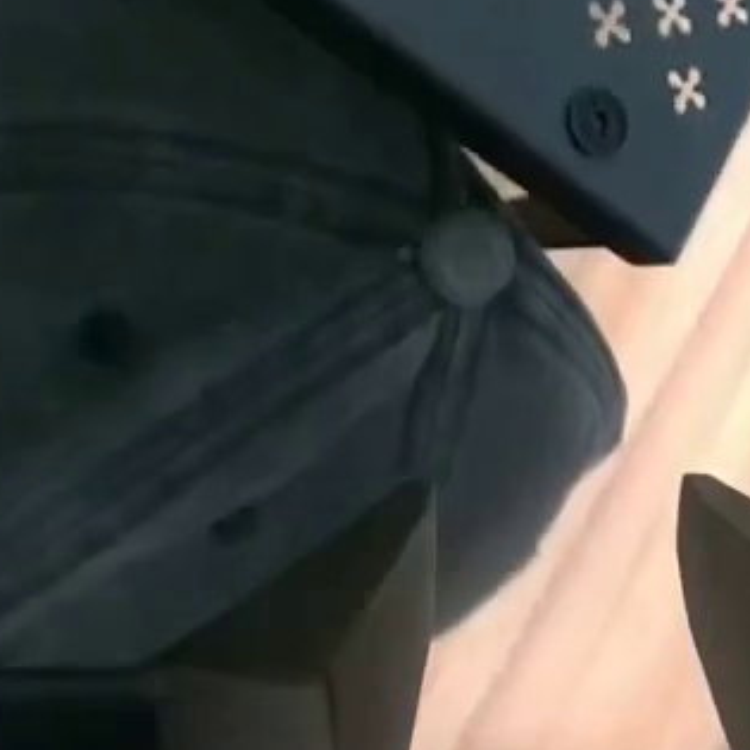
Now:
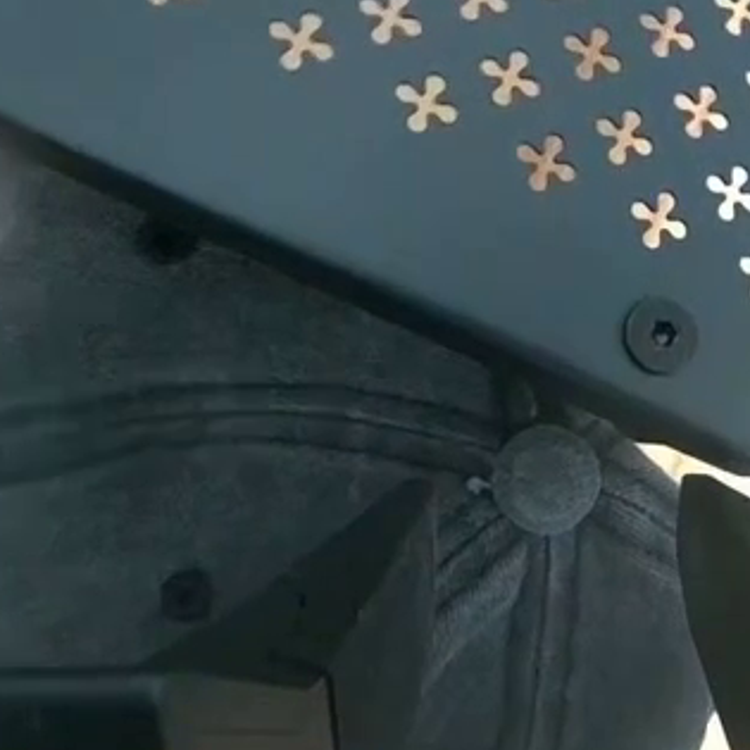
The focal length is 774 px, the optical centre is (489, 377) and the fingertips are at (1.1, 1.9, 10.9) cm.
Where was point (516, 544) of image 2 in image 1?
[431, 314]
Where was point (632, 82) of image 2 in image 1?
out of view
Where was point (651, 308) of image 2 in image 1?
[592, 97]
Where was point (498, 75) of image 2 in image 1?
out of view
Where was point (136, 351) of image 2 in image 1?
[86, 80]
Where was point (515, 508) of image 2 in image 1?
[435, 280]
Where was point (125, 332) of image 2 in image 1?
[77, 57]
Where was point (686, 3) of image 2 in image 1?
out of view
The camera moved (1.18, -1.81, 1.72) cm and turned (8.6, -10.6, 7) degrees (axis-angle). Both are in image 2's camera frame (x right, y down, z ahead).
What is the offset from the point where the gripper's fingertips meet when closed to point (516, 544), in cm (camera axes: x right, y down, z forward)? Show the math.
Same point in image 1: (431, 314)
Lens distortion: small
Without the rotation = (431, 314) rotated by (-8.6, 10.6, -7) degrees = (574, 429)
Parallax in y = 429 - 544 = -115 px
Pixels from centre = 429 - 377 = 52 px
Depth = (focal length · move down - pixels from centre · move ahead) / parallax = (774 · (-1.81) - 52 · 1.72) / (-115) = (-1400.94 - 89.44) / (-115) = -1490.38 / (-115) = 13.0 cm
Right of the camera = (x - centre x) · depth / focal length = (516 - 489) · 13.0 / 774 = 0.5 cm
Down from the camera = (y - centre y) · depth / focal length = (544 - 377) · 13.0 / 774 = 2.8 cm
Offset = (right, down, depth) - fingertips = (0.5, 2.8, 13.0) - (1.1, 1.9, 10.9) = (-0.6, 0.9, 2.1) cm
Between the fingers? no
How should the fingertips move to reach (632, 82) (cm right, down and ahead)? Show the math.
Same point in image 1: out of view, so can't triangulate
Estimated depth ≈ 9.8 cm
Right of the camera = (x - centre x) · depth / focal length = (632 - 489) · 9.8 / 774 = 1.8 cm
Down from the camera = (y - centre y) · depth / focal length = (82 - 377) · 9.8 / 774 = -3.7 cm
Offset = (right, down, depth) - fingertips = (1.8, -3.7, 9.8) - (1.1, 1.9, 10.9) = (0.7, -5.6, -1.1) cm
Between the fingers? no
